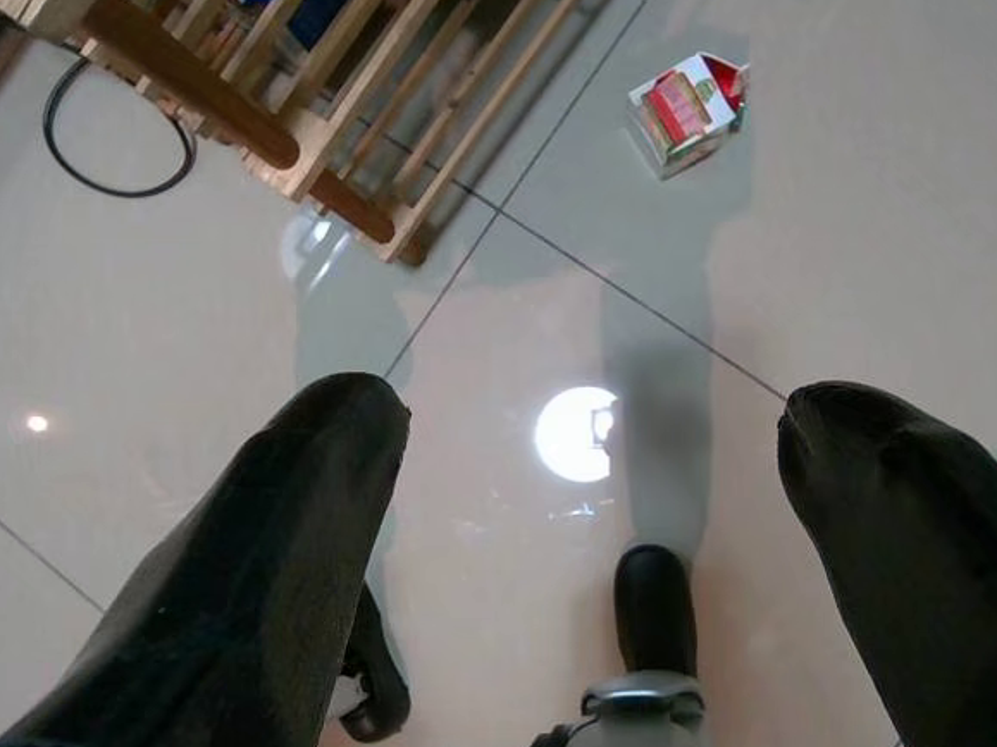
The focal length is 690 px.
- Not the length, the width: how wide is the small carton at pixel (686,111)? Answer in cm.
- 11.6cm
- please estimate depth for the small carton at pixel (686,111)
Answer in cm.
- 61.7cm
